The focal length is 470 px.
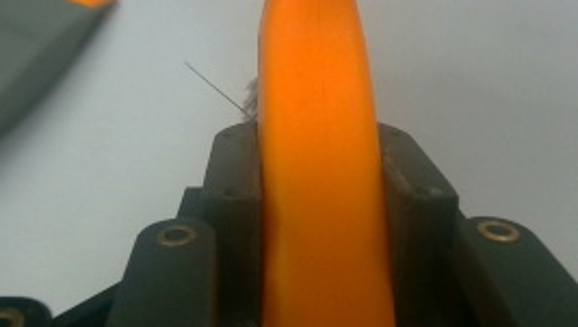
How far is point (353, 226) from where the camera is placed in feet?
0.26

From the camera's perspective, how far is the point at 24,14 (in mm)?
245

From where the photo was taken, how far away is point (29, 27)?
0.788ft

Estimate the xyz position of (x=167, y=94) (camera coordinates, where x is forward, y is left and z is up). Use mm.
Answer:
(201, 52, 30)

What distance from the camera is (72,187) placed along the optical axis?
203 millimetres

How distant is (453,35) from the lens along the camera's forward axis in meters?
0.17

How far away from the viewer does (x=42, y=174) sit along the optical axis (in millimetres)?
212

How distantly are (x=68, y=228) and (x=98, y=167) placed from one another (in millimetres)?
29

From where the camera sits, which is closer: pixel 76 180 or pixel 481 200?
pixel 481 200

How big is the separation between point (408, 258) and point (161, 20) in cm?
18.1

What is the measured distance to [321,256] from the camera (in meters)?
0.08

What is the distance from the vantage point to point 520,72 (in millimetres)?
154

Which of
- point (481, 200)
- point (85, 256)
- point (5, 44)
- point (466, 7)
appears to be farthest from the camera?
point (5, 44)

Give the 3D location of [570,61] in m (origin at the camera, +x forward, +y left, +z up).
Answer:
(0.150, -0.088, 0.032)

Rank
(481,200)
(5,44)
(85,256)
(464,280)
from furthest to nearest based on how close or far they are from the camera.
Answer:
(5,44)
(85,256)
(481,200)
(464,280)

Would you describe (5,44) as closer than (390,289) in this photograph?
No

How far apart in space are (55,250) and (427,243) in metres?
0.17

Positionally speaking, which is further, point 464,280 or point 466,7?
point 466,7

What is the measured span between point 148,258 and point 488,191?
11.3cm

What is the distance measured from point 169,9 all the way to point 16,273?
0.446 ft

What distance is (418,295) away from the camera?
7.8cm

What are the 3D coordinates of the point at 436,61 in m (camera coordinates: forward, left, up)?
(0.165, -0.051, 0.035)

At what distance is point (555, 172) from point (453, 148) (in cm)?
2.9
